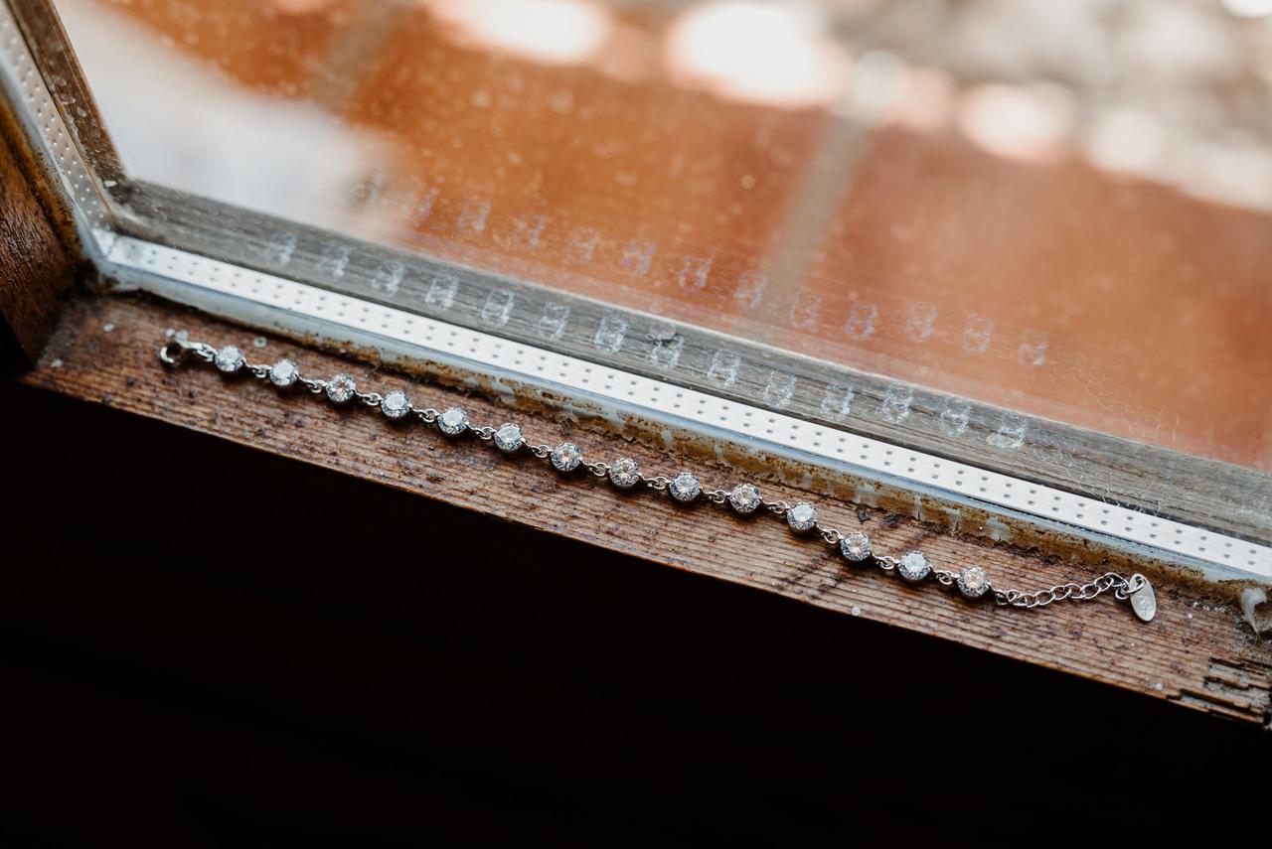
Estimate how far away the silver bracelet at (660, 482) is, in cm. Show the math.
Edges: (157, 356), (1156, 613)
Physical size ≈ 20.8 cm
Apparent size = sqrt((1156 - 157)^2 + (613 - 356)^2) = 1032 px
Focal length ≈ 3230 px
Depth = focal length * physical size / apparent size = 3230 * 20.8 / 1032 = 65.1 cm
